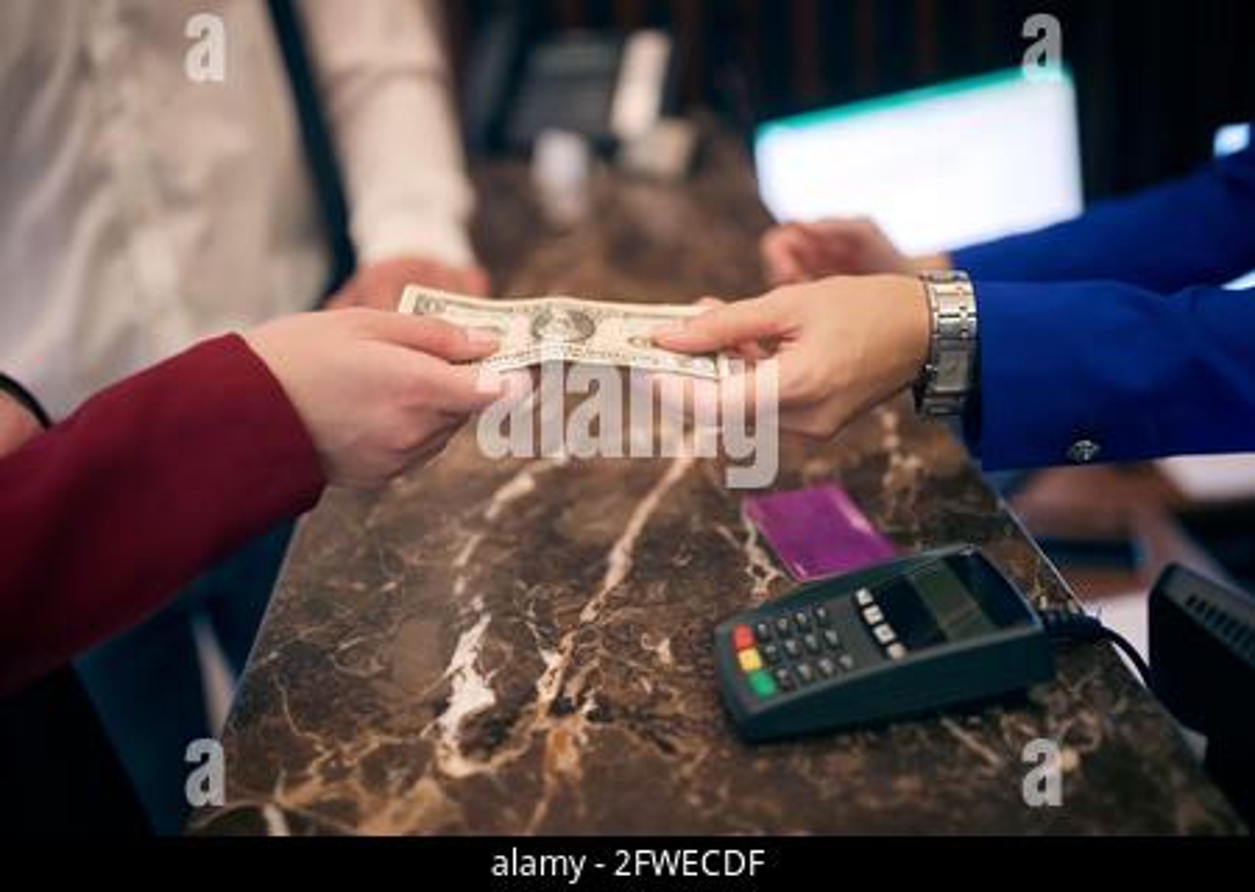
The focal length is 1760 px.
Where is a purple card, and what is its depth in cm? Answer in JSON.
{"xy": [818, 533], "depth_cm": 94.4}
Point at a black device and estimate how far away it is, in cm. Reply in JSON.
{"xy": [879, 648], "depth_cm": 80.6}
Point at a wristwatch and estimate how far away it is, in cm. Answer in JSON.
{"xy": [949, 347], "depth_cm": 91.0}
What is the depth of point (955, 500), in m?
0.968
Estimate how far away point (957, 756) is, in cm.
79.3
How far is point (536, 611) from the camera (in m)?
0.898
